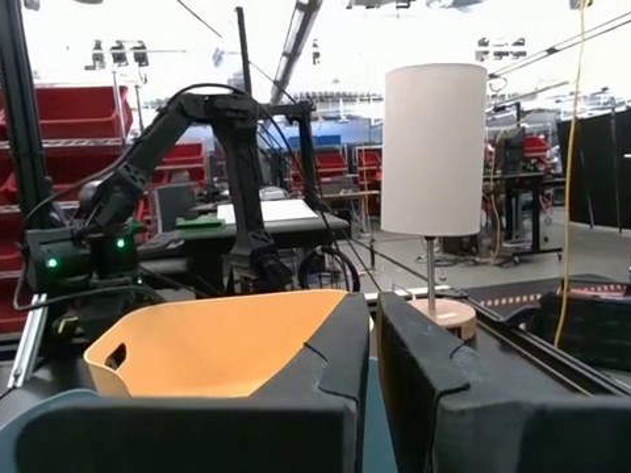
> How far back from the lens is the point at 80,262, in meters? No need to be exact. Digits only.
0.6
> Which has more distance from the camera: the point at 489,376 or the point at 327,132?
point at 327,132
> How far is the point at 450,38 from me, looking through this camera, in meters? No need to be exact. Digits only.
5.0
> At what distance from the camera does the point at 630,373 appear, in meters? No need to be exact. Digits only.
2.2
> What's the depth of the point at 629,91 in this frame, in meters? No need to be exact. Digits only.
4.6
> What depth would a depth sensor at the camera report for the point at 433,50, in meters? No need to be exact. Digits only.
5.0
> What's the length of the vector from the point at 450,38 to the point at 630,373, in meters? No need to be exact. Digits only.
4.1
